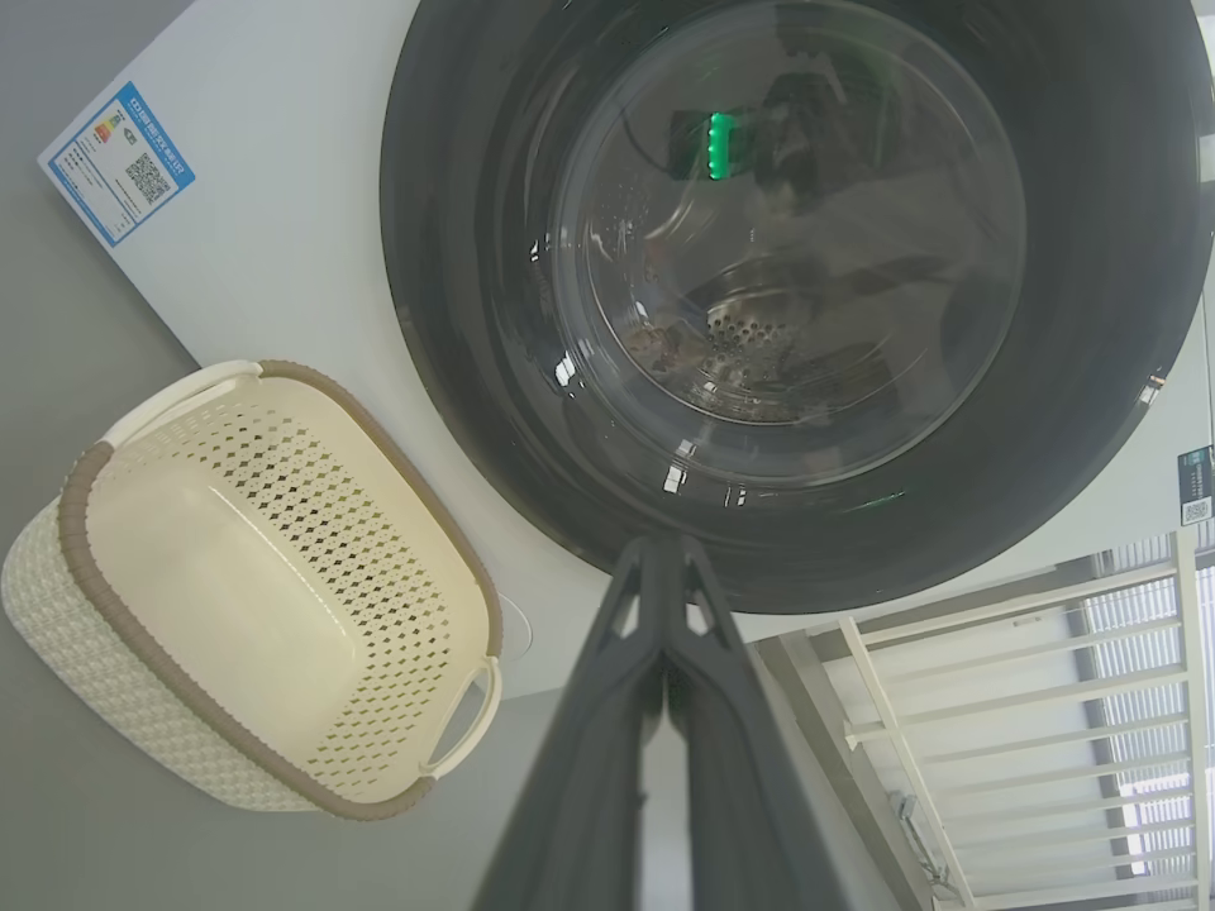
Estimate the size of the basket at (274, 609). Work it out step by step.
Physical span ≈ 28.2 cm
Opposite edges: (108, 433), (434, 779)
Apparent span = sqrt((434 - 108)^2 + (779 - 433)^2) = 475 px
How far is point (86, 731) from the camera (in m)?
0.344
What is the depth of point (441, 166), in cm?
34.4
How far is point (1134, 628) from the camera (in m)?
1.317
